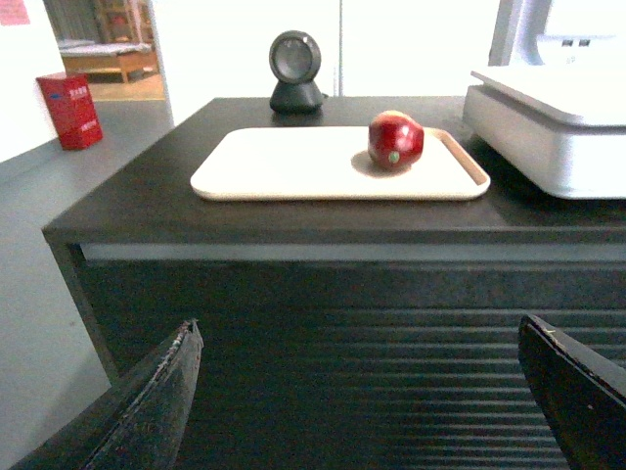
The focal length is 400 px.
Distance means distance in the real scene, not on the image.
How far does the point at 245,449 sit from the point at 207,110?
57.6 cm

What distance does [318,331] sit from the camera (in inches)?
15.15

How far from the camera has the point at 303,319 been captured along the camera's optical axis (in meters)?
0.38

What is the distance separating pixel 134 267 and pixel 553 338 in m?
0.36

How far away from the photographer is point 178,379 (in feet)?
0.28

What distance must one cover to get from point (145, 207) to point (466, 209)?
30.5cm

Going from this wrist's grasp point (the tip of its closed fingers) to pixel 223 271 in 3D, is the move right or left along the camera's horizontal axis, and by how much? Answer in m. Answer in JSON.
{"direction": "left", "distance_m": 0.100}

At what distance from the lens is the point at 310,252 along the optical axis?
350 mm

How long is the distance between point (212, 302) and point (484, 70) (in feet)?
1.50

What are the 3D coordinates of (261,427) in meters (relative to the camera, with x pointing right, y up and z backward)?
(-0.071, -0.211, -0.451)

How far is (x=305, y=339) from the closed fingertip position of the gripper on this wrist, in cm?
29.9

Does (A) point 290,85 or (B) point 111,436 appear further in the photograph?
(A) point 290,85

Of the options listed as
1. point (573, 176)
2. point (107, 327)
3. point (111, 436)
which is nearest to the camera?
point (111, 436)

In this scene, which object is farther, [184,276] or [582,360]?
[184,276]

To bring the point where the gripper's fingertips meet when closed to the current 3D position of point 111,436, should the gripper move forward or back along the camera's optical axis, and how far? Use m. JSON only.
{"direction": "back", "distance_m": 0.035}

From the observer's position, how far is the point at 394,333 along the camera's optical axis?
0.39 metres

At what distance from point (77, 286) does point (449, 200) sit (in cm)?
36.7

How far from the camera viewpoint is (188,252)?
1.170 ft

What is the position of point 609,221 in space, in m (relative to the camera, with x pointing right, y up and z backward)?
(0.244, 0.019, -0.335)

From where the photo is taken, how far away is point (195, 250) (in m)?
0.35

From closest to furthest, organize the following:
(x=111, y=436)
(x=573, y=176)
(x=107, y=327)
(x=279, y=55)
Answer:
(x=111, y=436)
(x=573, y=176)
(x=107, y=327)
(x=279, y=55)

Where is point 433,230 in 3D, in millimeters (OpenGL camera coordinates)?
(93, 11, -333)

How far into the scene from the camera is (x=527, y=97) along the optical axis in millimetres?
377

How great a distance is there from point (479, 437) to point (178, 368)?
473 millimetres

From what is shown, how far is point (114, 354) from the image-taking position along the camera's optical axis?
411mm

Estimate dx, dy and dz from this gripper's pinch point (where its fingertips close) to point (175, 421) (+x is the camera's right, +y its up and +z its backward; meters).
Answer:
(-0.041, -0.017, 0.014)

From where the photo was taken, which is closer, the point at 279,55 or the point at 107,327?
the point at 107,327
